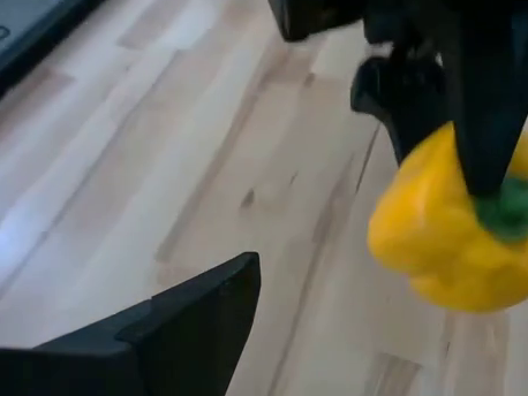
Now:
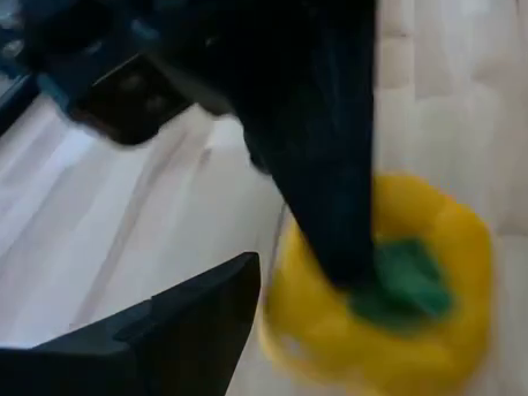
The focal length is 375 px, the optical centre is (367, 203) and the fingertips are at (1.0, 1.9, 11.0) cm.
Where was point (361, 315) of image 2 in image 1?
[482, 223]
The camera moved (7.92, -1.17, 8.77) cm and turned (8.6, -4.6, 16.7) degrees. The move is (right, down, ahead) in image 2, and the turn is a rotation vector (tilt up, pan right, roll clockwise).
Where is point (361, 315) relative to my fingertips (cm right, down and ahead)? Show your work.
Same point in image 1: (482, 223)
Lens distortion: small
Without the rotation = (482, 223) rotated by (-8.6, 4.6, -16.7) degrees = (526, 241)
Shift in x = 526 - 361 = 165 px
Pixels from centre = 526 - 367 = 159 px
Depth = (focal length * move right - pixels from centre * move ahead) / shift = (375 * 7.92 - 159 * 8.77) / 165 = (2970 - 1394.43) / 165 = 1575.57 / 165 = 9.5 cm
Right of the camera = (x - centre x) * depth / focal length = (361 - 367) * 9.5 / 375 = -0.2 cm
Down from the camera = (y - centre y) * depth / focal length = (315 - 203) * 9.5 / 375 = 2.8 cm
Offset = (right, down, depth) - fingertips = (-0.2, 2.8, 9.5) - (1.0, 1.9, 11.0) = (-1.2, 0.9, -1.5) cm
If I closed now, would that point be between the fingertips? yes
